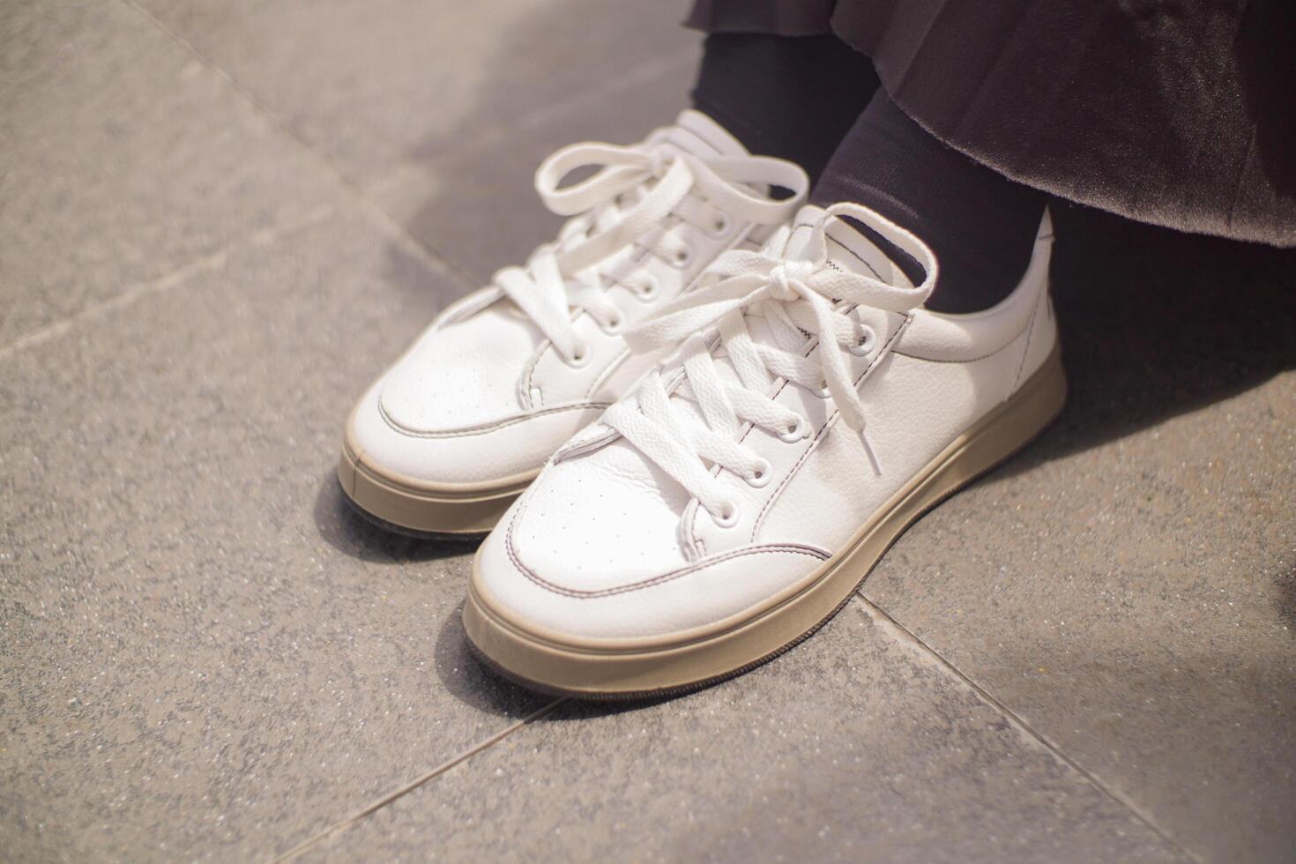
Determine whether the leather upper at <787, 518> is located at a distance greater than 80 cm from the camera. No
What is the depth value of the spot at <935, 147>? Approximately 51.7 cm
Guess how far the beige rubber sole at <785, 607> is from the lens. Approximately 49.4 cm
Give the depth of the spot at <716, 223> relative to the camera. Approximately 56.4 cm
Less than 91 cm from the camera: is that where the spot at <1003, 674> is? Yes
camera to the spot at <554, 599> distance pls Approximately 46.9 cm
